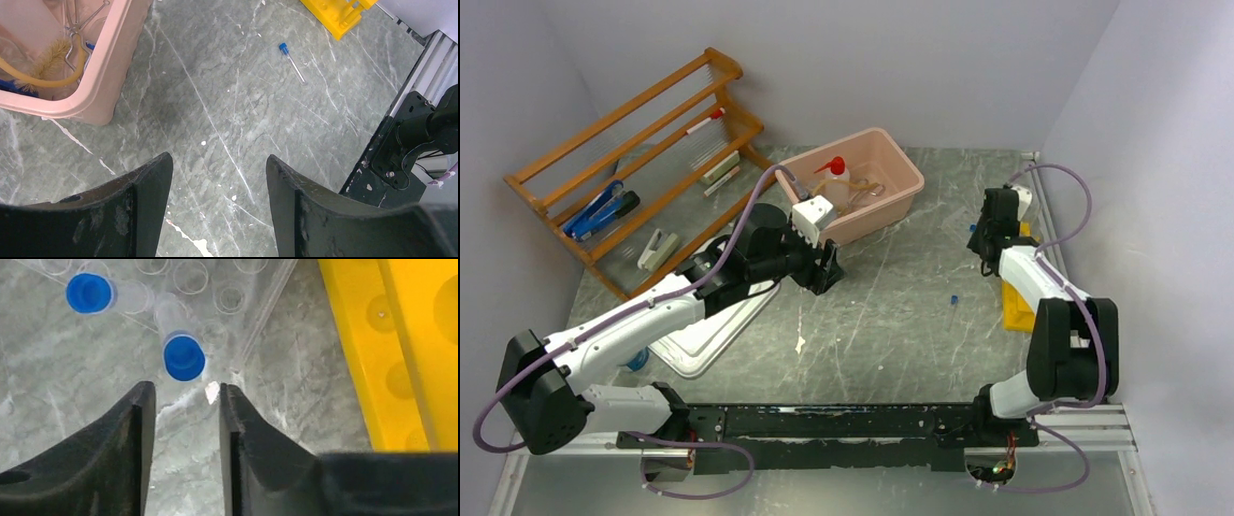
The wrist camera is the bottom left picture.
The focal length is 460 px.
Work out how far left or right the yellow tube rack @ 447,265 is from the claw. Spell it out.
Answer: Right by seventy-six millimetres
Along the gripper's forward direction, how far do the fingertips have left to the yellow tube rack @ 447,265? Spell it out.
Answer: Twenty millimetres
